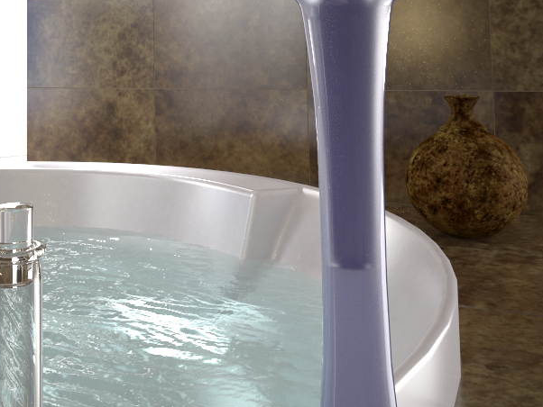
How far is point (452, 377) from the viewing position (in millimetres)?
894

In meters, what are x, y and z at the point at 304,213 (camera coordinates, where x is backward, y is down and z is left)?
(-1.63, 0.02, -0.06)

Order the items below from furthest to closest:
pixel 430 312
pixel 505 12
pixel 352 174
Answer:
pixel 505 12
pixel 430 312
pixel 352 174

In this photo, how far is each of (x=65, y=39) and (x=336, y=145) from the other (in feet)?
9.19

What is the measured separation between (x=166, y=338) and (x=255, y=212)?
1.57 ft

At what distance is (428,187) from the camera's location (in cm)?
156

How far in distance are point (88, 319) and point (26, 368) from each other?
3.15ft

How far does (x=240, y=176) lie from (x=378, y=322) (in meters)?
1.47

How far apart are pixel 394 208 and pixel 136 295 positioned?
71cm

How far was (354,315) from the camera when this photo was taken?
13.7 inches

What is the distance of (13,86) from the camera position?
3.90m

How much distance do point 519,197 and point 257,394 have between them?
0.75 m

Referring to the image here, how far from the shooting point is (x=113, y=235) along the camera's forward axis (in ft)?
6.06

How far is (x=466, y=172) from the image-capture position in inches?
59.9

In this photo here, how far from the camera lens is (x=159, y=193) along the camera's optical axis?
1.85m

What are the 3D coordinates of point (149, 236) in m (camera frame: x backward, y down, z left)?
(-1.83, 0.07, 0.28)

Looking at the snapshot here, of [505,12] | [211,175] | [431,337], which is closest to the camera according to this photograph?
[431,337]

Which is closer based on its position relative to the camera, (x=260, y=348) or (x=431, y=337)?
(x=431, y=337)

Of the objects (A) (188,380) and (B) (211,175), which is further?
(B) (211,175)

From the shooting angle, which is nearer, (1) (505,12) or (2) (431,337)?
(2) (431,337)

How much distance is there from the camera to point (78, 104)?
9.75 ft

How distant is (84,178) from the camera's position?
193cm

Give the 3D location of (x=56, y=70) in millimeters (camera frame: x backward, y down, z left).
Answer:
(-2985, -501, 840)
